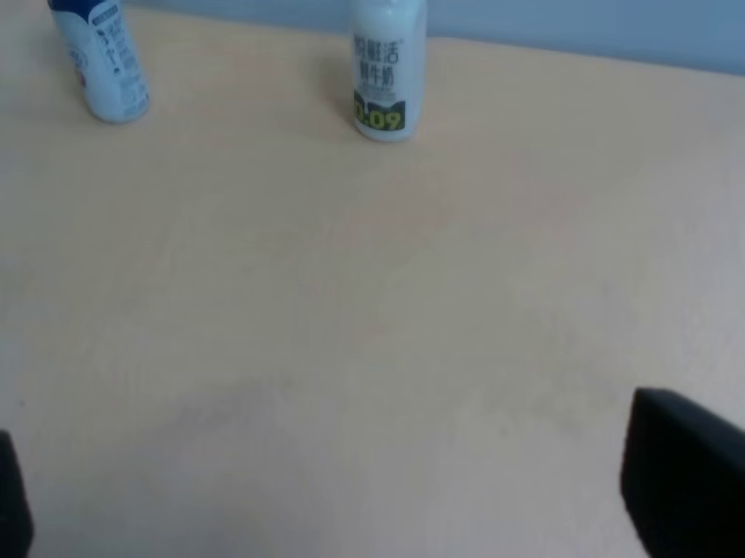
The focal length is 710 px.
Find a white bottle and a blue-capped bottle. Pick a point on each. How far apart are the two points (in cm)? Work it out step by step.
White bottle: pixel (387, 70), depth ~ 51.7 cm
Blue-capped bottle: pixel (103, 57), depth ~ 54.0 cm
Gap in the image plane ~ 21.3 cm
Depth gap = 54.0 - 51.7 = 2.3 cm
Straight-line distance = sqrt(gap in the image plane**2 + depth gap**2) = sqrt(21.3**2 + 2.3**2) = 21.4 cm
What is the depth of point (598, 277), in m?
0.494
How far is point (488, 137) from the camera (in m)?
0.579
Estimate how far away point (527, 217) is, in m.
0.527
